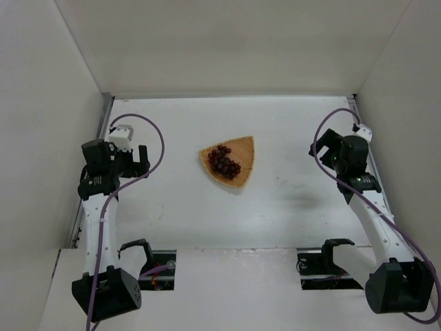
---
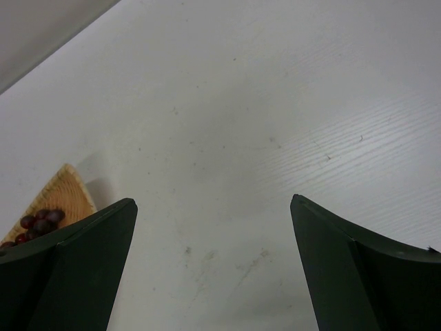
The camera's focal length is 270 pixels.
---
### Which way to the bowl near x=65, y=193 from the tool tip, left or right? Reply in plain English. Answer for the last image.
The bowl near x=65, y=193? left.

